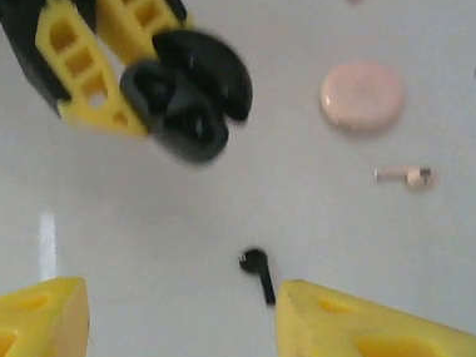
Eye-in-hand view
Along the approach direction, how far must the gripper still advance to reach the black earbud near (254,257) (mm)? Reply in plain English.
The black earbud near (254,257) lies ahead of the gripper tips, along the gripper axis, by 149 millimeters.
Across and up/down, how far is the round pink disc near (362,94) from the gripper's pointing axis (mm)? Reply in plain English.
The in-plane displacement from the gripper axis to the round pink disc near (362,94) amounts to 113 millimeters right and 48 millimeters down.
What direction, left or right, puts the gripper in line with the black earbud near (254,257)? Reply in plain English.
To reach the black earbud near (254,257), the hand has to go right.
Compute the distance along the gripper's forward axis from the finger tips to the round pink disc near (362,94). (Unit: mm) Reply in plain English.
In the gripper's forward direction, the gap from the tips to the round pink disc near (362,94) measures 214 millimeters.
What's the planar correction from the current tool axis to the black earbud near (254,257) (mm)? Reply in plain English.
Aligning the claw with the black earbud near (254,257) in the gripper frame takes 43 millimeters right and 122 millimeters down.
